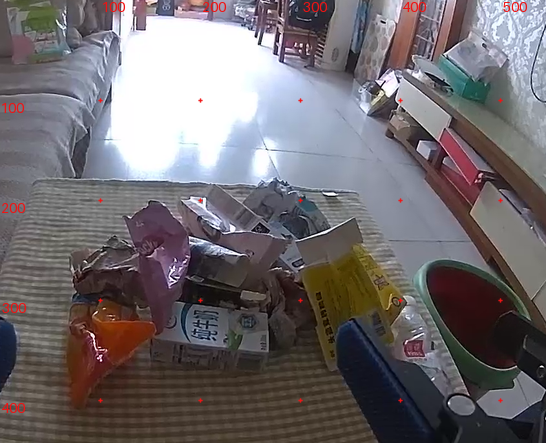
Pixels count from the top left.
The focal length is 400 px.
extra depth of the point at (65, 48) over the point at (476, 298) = 52.8 cm
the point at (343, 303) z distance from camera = 40.3 cm
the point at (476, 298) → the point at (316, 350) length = 42.0 cm
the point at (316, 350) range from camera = 42.0 cm
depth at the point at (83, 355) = 29.8 cm
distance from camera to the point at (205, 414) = 33.0 cm
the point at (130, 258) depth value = 35.6 cm
